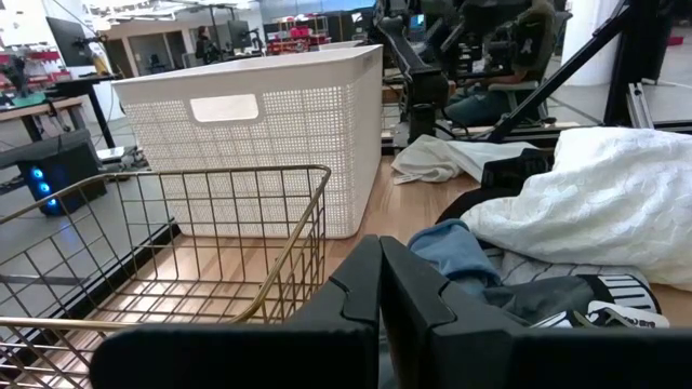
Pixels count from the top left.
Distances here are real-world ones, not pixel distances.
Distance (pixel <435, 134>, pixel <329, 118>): 0.453 meters
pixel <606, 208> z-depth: 0.327 meters
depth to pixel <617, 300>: 0.257 meters
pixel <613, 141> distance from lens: 0.350 meters
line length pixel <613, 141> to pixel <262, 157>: 0.376 meters
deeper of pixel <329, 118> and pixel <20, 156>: Pixel <20, 156>
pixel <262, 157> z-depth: 0.414 meters
